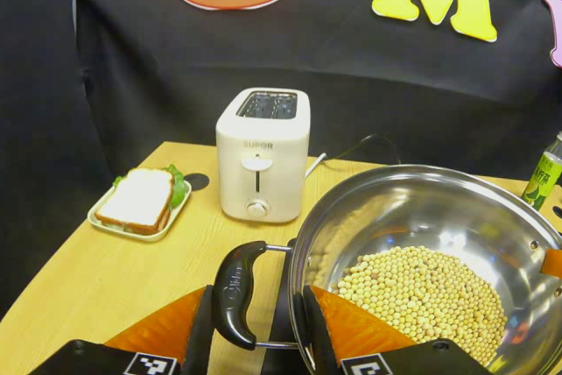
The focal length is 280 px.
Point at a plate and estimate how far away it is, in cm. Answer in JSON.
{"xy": [113, 229], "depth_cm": 32.5}
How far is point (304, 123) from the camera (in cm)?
35.0
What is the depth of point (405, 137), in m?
0.616
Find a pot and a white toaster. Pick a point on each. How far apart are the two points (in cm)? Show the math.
Pot: pixel (408, 204), depth: about 24.0 cm
White toaster: pixel (264, 119), depth: about 34.8 cm
Difference across the image: about 17.6 cm
Depth difference = 34.8 - 24.0 = 10.8 cm
Total distance = sqrt(difference across the image^2 + depth difference^2) = sqrt(17.6^2 + 10.8^2) = 20.6 cm
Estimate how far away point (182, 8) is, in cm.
49.4
